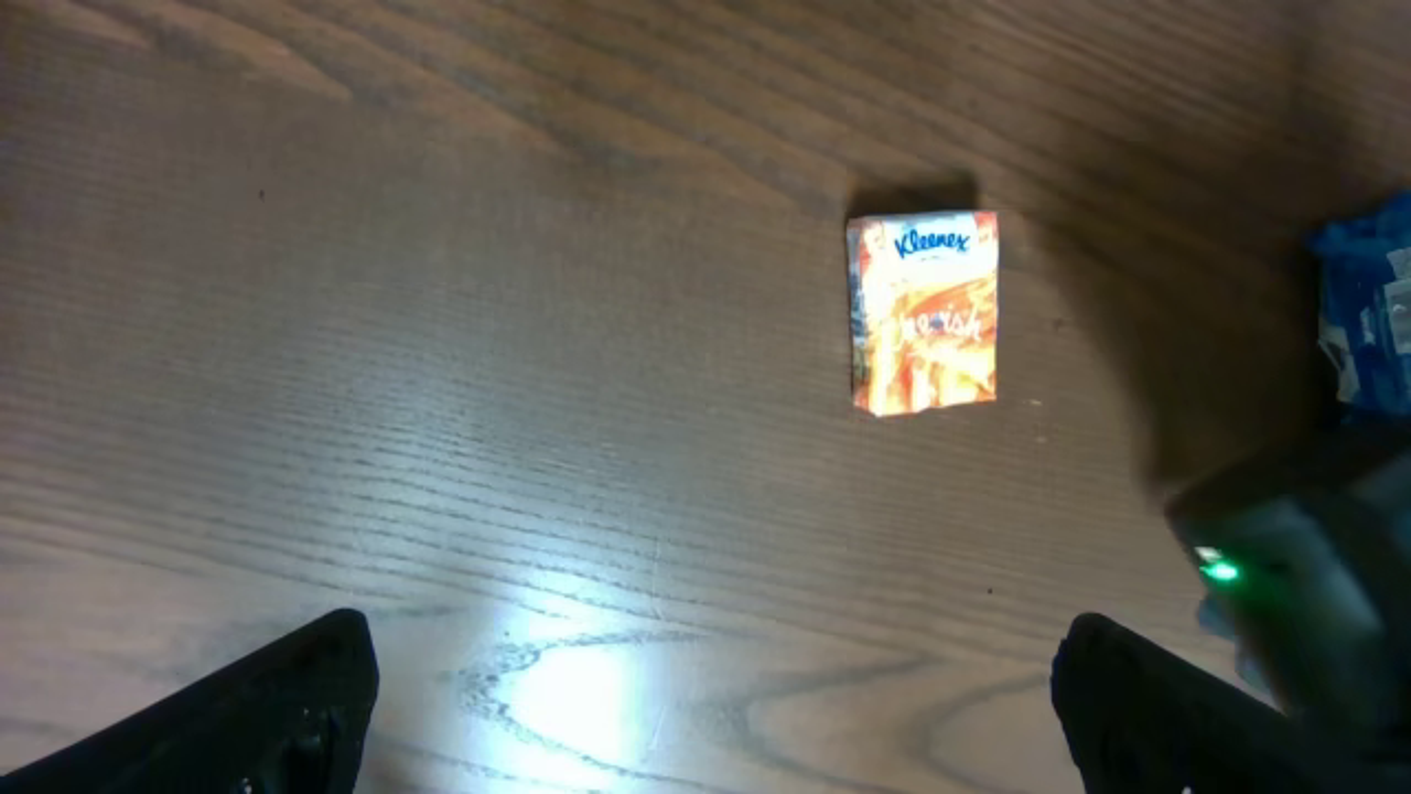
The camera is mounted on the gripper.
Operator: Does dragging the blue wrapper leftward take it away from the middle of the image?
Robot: no
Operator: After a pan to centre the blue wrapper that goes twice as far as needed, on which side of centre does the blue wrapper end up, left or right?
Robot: left
